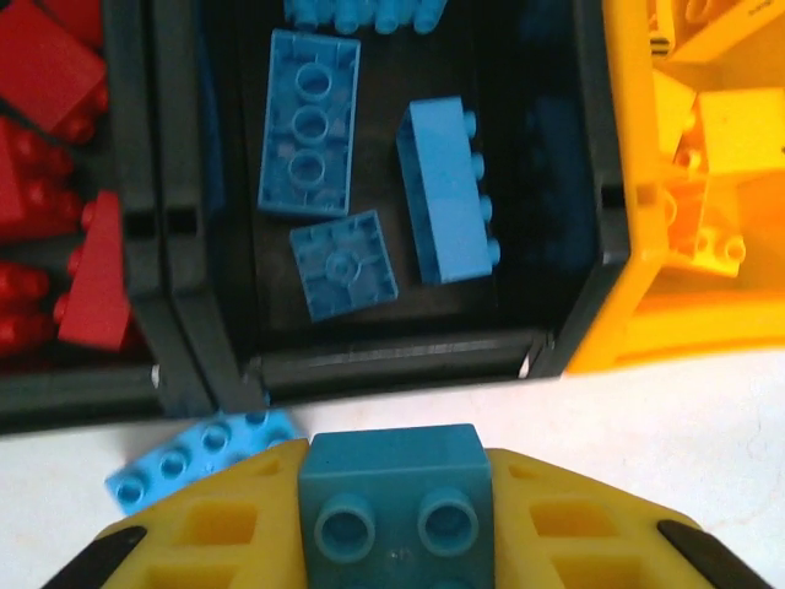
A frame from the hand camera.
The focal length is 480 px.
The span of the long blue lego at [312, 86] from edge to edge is 31 mm.
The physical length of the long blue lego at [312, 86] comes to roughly 65 mm.
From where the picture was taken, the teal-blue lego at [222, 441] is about 170 mm away.
